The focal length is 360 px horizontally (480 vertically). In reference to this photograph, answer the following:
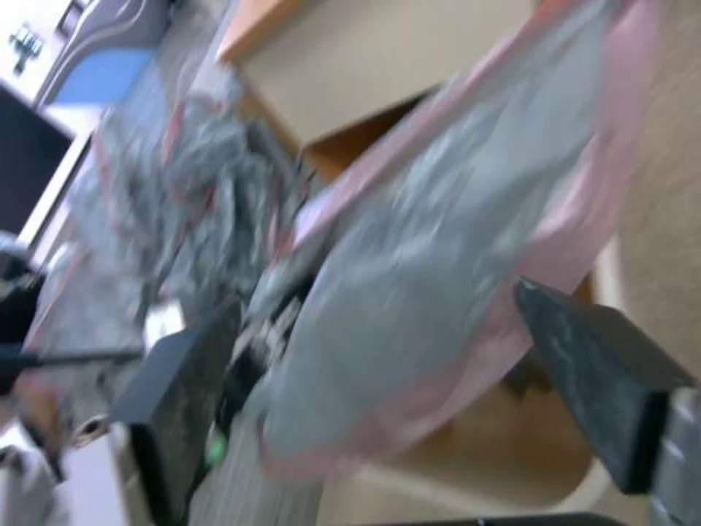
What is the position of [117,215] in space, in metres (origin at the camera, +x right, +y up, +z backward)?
(-0.605, 0.097, -0.916)

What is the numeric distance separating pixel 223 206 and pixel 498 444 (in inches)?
31.28

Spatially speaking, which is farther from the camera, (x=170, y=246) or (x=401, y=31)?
(x=170, y=246)

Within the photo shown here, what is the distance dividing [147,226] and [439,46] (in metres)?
0.888

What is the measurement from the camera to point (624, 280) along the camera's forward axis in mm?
494

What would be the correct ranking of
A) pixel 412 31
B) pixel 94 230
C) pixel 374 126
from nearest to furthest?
pixel 412 31, pixel 374 126, pixel 94 230

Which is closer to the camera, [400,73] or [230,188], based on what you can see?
[400,73]

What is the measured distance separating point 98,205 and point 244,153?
38.8 cm

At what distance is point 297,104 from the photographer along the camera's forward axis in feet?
1.786

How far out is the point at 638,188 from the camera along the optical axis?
52.6 centimetres

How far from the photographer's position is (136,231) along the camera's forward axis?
3.120 feet

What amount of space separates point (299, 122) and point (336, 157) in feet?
0.335

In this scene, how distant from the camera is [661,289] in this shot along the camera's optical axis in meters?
0.466

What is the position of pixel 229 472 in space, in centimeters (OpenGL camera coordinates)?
(-27.4, -34.9, -79.6)

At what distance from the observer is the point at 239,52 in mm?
479

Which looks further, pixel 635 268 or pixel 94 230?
pixel 94 230

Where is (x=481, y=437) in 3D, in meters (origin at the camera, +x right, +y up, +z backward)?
(0.192, -0.191, -0.523)

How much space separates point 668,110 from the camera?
0.539m

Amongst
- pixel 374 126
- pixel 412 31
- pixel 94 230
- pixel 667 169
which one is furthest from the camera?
pixel 94 230

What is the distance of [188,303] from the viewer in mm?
880

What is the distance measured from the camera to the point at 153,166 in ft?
3.508

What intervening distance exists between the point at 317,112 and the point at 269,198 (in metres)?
0.504

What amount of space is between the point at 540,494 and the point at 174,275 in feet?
2.754
